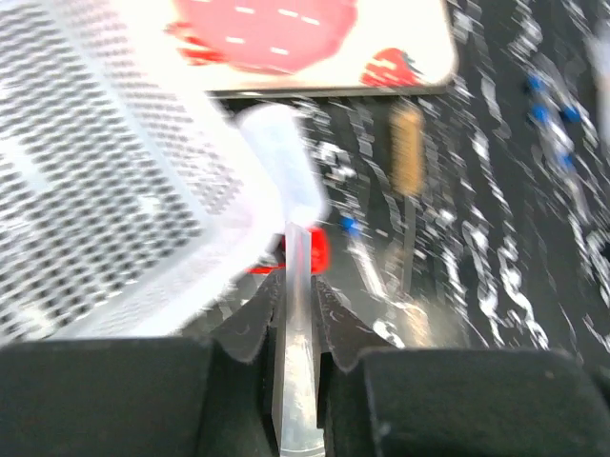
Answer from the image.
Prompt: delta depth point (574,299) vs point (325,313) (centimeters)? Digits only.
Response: 34.6

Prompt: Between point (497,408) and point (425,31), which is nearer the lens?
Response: point (497,408)

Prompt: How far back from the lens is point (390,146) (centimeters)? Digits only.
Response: 40.5

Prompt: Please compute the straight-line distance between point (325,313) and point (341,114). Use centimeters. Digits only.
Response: 33.2

